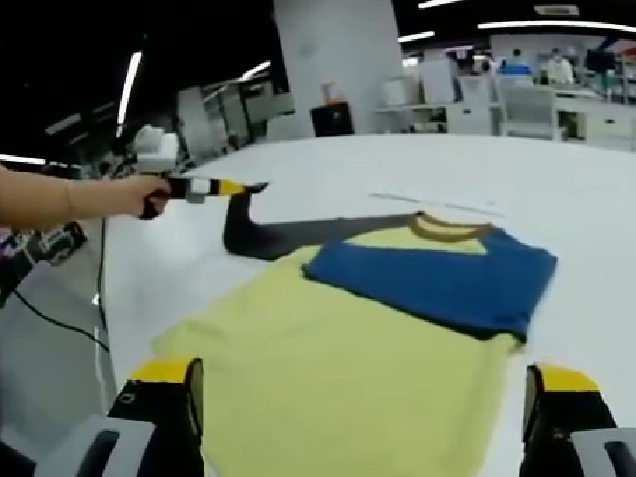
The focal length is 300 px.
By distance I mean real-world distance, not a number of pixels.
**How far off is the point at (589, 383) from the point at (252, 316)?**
Straight line: 33.8cm.

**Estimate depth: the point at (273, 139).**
Estimated at 203.1cm.

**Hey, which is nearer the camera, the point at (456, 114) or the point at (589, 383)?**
I'd say the point at (589, 383).

